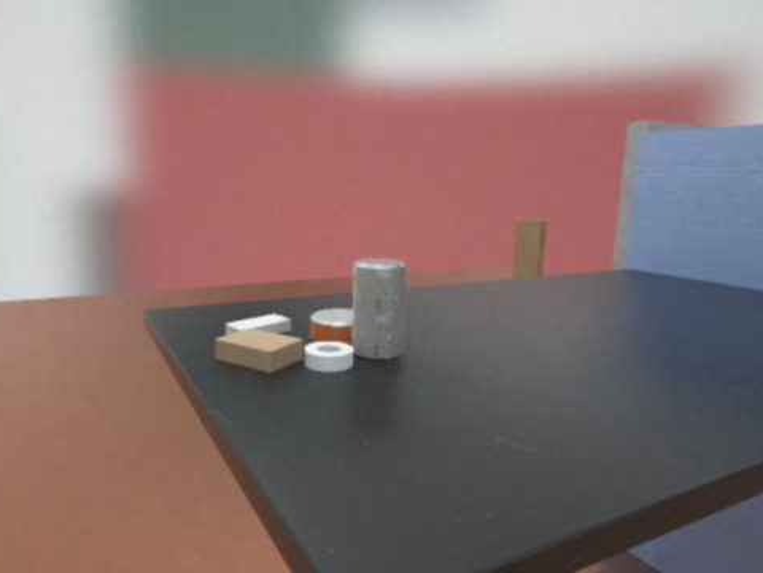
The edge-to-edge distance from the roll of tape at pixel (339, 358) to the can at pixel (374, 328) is 0.013 m.
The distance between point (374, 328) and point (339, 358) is 0.063 m.
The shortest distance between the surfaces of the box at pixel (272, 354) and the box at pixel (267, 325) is 0.029 m.
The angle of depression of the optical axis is 11°.
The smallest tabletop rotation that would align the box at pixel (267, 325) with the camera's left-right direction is 49°.
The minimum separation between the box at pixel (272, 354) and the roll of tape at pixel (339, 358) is 0.007 m.
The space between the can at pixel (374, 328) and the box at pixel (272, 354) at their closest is 0.067 m.
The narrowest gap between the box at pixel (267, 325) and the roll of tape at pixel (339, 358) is 0.118 m.
